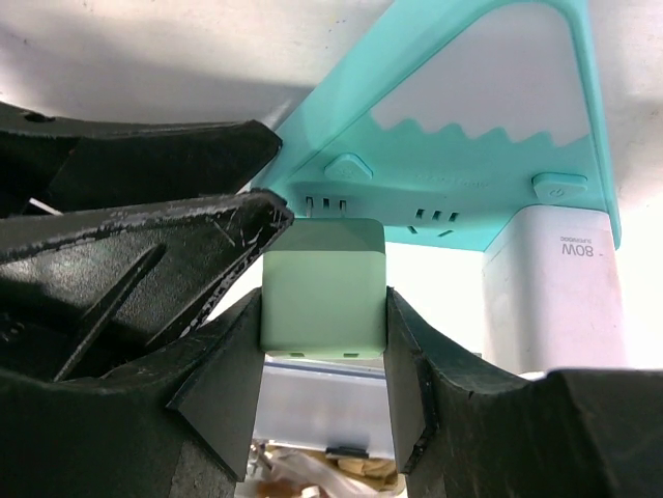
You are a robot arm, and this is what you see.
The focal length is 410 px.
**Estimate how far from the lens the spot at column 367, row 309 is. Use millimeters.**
131 millimetres

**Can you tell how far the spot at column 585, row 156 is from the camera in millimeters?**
115 millimetres

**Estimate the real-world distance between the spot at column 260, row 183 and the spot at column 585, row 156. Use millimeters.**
107 millimetres

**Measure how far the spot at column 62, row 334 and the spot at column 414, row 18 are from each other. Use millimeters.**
132 millimetres

